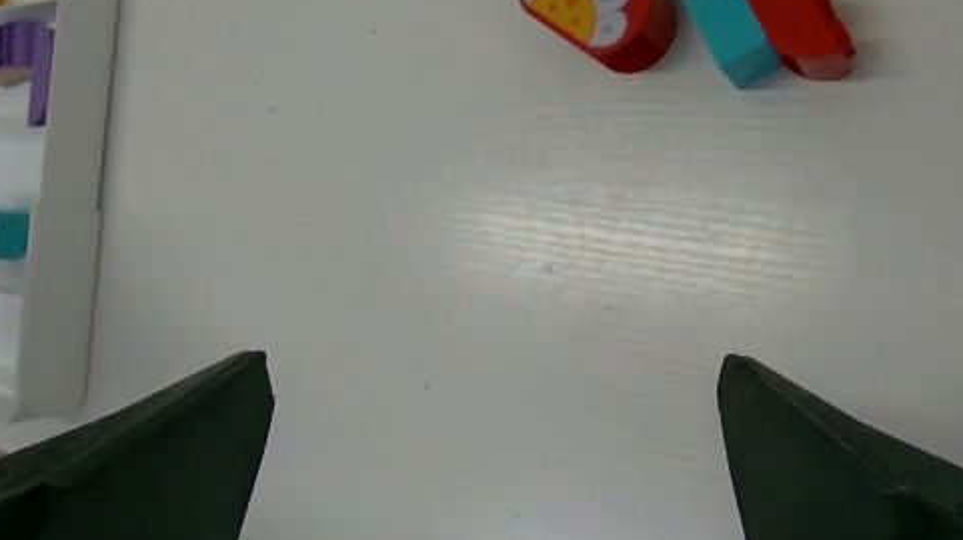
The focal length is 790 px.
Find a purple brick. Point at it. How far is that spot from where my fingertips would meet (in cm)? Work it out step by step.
Where the fingertips would meet: at (491, 373), depth ≈ 14.9 cm
Purple brick: at (9, 47), depth ≈ 51.1 cm
Forward = object depth − fingertip depth = 51.1 − 14.9 = 36.2 cm
Right of the fingertips ≈ -33.1 cm
Down from the fingertips ≈ -16.7 cm
Total distance = √(forward² + right² + down²) = √(36.2² + (-33.1)² + (-16.7)²) = 51.8 cm
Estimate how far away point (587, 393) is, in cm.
33.2
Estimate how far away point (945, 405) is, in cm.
26.8
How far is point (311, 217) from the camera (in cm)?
41.1
